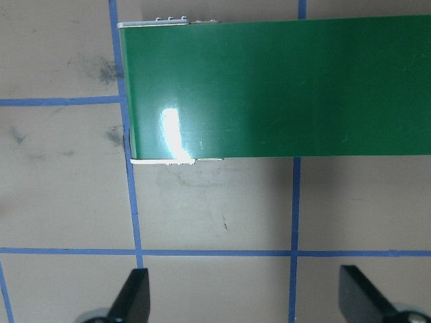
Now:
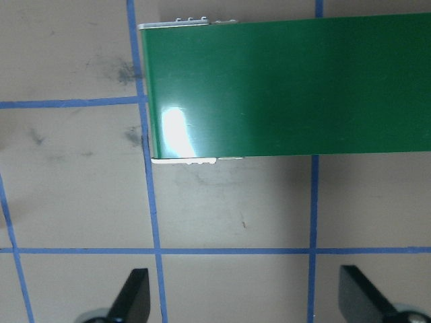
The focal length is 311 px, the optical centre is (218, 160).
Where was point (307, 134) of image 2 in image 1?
[286, 137]
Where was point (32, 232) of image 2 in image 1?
[12, 232]
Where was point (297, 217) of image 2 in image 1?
[279, 219]
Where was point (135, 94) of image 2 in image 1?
[117, 93]
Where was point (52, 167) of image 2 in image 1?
[32, 166]
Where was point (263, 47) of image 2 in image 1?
[243, 48]
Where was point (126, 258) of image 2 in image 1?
[107, 258]
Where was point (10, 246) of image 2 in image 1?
out of view
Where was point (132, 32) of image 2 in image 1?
[114, 31]
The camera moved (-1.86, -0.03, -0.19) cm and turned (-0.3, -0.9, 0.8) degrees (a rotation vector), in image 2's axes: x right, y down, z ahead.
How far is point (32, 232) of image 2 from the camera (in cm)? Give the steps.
Same point in image 1: (12, 232)
Lens distortion: small
With the camera's turn undone = (12, 232) rotated by (0.3, 0.9, -0.8) degrees = (20, 232)
Disparity in x = 20 - 32 = -12 px
Pixels from centre = 20 - 218 = -198 px
Depth = (focal length * move right - pixels from centre * move ahead) / disparity = (311 * (-1.86) - (-198) * (-0.19)) / (-12) = (-578.46 - 37.62) / (-12) = -616.08 / (-12) = 51.3 cm
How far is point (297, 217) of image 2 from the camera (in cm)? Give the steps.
Same point in image 1: (279, 219)
Lens distortion: small
With the camera's turn undone = (279, 219) rotated by (0.3, 0.9, -0.8) degrees = (285, 217)
Disparity in x = 285 - 297 = -12 px
Pixels from centre = 285 - 218 = 67 px
Depth = (focal length * move right - pixels from centre * move ahead) / disparity = (311 * (-1.86) - 67 * (-0.19)) / (-12) = (-578.46 - (-12.73)) / (-12) = -565.73 / (-12) = 47.1 cm
